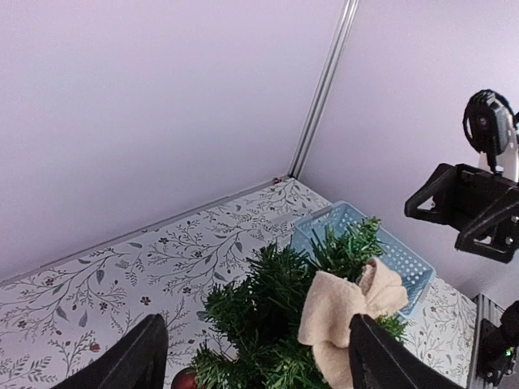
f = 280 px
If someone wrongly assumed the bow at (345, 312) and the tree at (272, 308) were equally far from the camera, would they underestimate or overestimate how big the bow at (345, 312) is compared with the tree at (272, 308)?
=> overestimate
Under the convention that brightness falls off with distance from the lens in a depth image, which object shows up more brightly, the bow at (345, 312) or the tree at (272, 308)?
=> the bow
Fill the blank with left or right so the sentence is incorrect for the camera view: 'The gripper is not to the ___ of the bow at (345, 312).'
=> left
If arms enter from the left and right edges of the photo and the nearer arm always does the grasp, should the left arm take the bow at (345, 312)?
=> no
